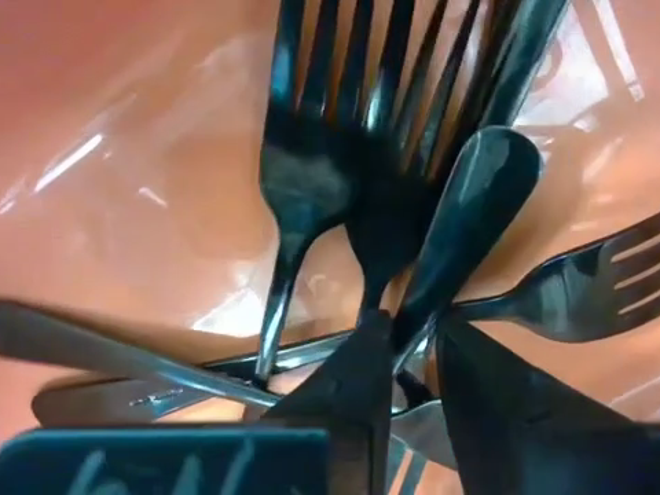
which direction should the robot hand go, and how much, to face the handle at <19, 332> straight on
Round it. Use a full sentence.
The alignment correction needed for the handle at <19, 332> in the tool frame is 4 inches to the left and 0 inches down.
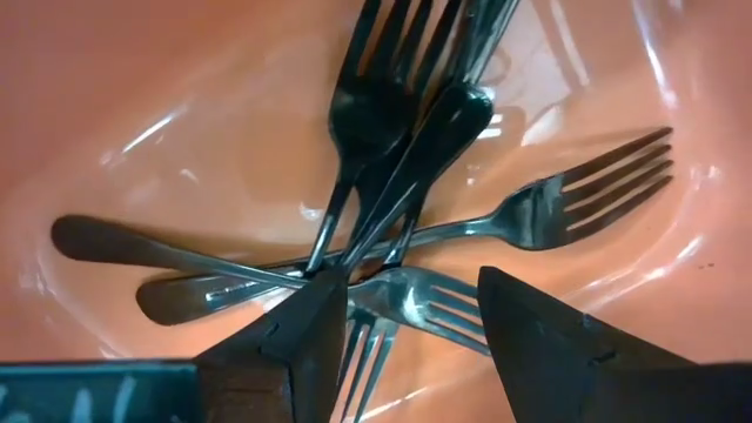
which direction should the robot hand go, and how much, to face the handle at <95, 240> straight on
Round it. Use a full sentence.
The alignment correction needed for the handle at <95, 240> in the tool frame is 4 inches to the left and 0 inches up.
